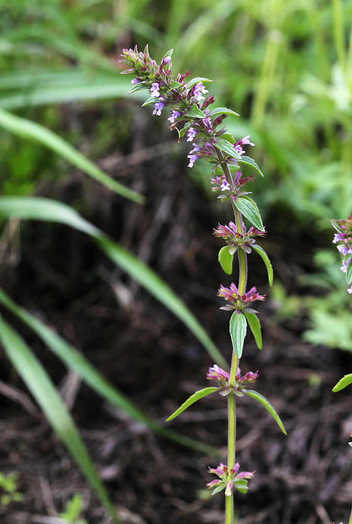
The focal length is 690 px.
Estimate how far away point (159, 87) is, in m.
0.234
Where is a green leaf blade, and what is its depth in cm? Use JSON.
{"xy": [192, 401], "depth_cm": 25.2}
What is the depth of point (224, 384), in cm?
26.6
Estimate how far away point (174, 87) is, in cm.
23.2
